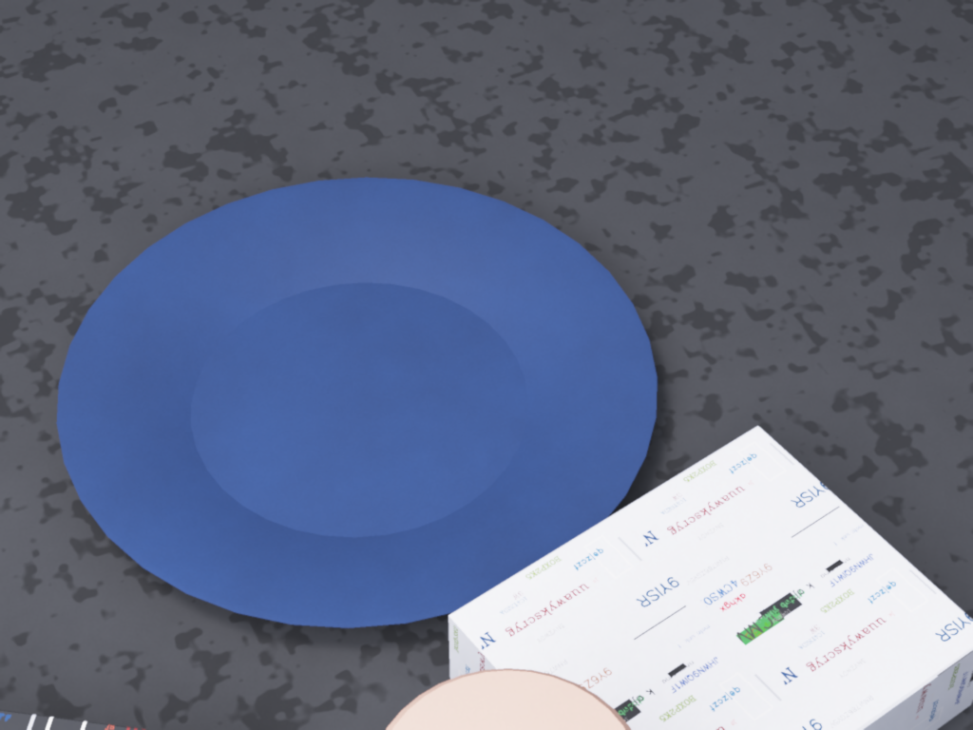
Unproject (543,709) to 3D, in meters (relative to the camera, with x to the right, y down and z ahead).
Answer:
(0.014, 0.081, 0.485)

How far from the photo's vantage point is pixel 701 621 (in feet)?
2.00

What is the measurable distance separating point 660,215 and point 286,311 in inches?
5.83

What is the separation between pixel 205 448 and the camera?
0.70 meters

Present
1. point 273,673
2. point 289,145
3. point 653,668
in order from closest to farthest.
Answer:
point 653,668
point 273,673
point 289,145

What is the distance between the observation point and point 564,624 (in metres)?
0.61

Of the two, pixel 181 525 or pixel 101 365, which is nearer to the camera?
pixel 181 525

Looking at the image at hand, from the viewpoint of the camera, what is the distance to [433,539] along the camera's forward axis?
0.67 meters

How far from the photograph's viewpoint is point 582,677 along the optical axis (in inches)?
23.54

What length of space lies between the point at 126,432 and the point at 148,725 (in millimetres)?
110

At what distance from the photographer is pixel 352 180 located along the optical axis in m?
0.77

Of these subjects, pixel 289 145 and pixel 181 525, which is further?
pixel 289 145

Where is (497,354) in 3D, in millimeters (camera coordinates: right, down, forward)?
(4, -4, 729)

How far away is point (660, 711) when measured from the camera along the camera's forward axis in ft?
1.94

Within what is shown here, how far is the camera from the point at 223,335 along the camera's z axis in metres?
0.73

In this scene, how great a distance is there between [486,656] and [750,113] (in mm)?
304

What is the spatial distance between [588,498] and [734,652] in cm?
8.9

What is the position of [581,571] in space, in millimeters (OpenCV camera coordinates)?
(29, 62, 623)

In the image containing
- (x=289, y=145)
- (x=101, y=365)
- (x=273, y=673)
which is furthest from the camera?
(x=289, y=145)

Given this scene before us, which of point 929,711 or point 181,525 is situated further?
point 181,525

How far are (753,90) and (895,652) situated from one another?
299mm

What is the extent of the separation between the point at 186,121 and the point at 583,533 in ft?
0.92

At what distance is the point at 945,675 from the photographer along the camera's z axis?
60.3 centimetres
